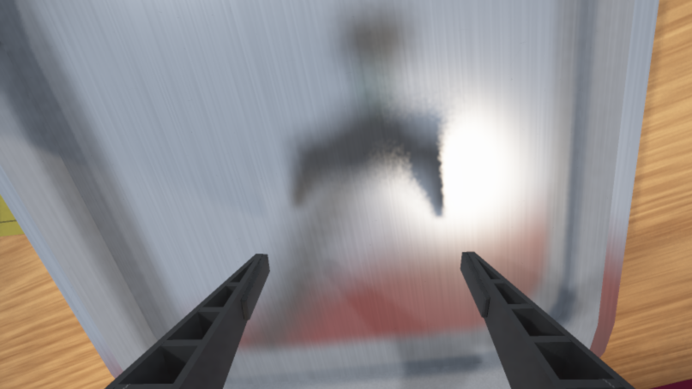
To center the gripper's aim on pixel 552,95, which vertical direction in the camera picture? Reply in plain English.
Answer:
For the fingers to point right at pixel 552,95, the wrist-cam view says move up.
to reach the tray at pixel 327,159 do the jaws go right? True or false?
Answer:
False
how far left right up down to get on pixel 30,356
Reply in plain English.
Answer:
Getting the TCP in line with pixel 30,356 takes 21.2 cm left and 9.9 cm down.
